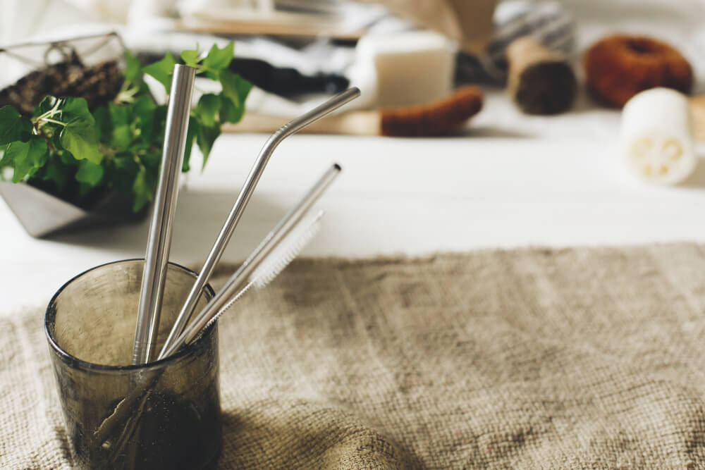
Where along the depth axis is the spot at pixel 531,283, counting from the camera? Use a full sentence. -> In camera coordinates, the spot at pixel 531,283 has a depth of 0.64 m.
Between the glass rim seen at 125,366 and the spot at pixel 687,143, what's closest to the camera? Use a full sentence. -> Between the spot at pixel 687,143 and the glass rim seen at 125,366, the nearer to the camera turns out to be the glass rim seen at 125,366.
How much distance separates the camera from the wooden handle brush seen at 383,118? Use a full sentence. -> The wooden handle brush seen at 383,118 appears at a camera distance of 0.79 m.
